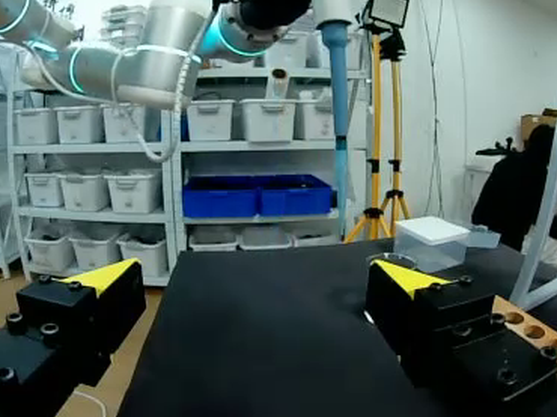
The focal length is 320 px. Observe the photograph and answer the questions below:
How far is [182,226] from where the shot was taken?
179.0cm

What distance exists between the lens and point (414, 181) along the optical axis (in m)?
2.473

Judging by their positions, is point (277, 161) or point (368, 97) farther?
point (277, 161)

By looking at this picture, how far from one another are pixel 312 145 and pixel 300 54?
0.541 meters

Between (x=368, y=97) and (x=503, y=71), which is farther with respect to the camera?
(x=503, y=71)

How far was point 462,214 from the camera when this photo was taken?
263.9 cm

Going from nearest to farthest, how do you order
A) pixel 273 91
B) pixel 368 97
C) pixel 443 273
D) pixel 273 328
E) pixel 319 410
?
pixel 319 410 → pixel 273 328 → pixel 443 273 → pixel 273 91 → pixel 368 97

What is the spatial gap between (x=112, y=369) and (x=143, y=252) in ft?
2.664

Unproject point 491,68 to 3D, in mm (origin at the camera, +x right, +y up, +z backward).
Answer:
(2151, 1257, -2399)

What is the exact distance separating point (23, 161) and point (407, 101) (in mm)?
3193

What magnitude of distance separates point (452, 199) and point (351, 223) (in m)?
1.083

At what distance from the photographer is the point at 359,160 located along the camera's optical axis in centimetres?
228.9

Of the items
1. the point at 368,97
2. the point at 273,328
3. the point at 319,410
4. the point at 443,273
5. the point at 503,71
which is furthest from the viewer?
the point at 503,71

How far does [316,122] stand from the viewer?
1761 millimetres

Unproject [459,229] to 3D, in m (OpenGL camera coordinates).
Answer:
(0.342, -0.053, -0.532)

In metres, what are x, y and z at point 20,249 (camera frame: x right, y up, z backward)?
(-1.786, -0.383, -1.686)

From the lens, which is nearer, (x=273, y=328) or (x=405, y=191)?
(x=273, y=328)

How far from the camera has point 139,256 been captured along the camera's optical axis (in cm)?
182.4

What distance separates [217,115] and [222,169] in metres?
0.632

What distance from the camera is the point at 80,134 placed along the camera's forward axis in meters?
1.646

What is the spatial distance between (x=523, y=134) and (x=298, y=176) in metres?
2.429

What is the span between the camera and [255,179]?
2.263 meters

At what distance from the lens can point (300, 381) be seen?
293 millimetres
